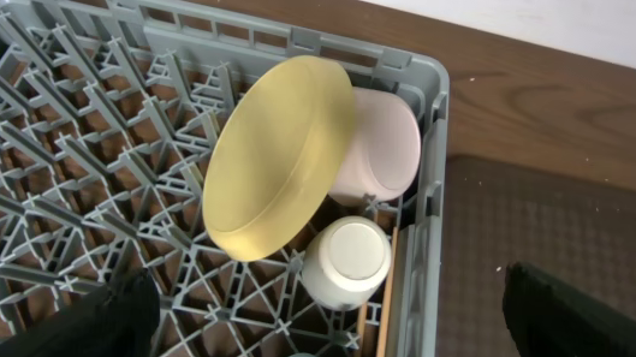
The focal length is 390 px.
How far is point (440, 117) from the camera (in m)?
0.385
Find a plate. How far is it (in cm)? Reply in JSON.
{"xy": [275, 159], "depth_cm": 28.5}
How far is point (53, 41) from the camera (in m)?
0.448
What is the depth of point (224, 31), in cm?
42.5
